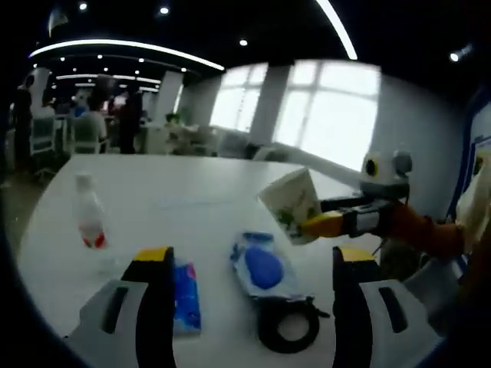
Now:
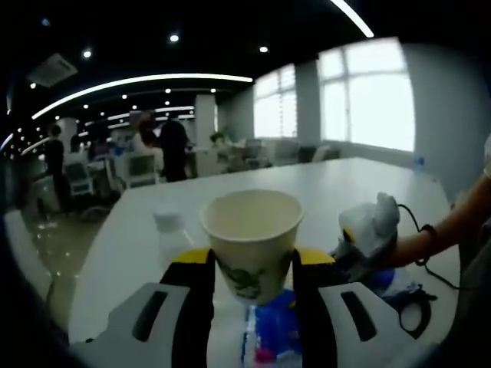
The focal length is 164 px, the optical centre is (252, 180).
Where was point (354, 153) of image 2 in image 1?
[300, 161]
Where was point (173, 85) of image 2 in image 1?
[147, 56]
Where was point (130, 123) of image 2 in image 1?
[97, 84]
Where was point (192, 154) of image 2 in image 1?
[145, 129]
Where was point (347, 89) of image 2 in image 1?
[311, 100]
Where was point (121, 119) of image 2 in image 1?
[90, 79]
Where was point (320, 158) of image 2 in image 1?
[262, 157]
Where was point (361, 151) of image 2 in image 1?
[308, 160]
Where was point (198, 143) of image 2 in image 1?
[154, 119]
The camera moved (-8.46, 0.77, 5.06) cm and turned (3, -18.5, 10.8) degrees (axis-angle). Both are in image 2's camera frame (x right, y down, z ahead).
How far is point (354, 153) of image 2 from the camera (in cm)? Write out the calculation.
Same point in image 1: (300, 161)
Lens distortion: too large to triangulate
Depth by eye ≈ 218.2 cm
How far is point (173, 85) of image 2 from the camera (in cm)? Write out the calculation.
Same point in image 1: (147, 56)
Lens distortion: too large to triangulate
Depth by eye ≈ 388.2 cm
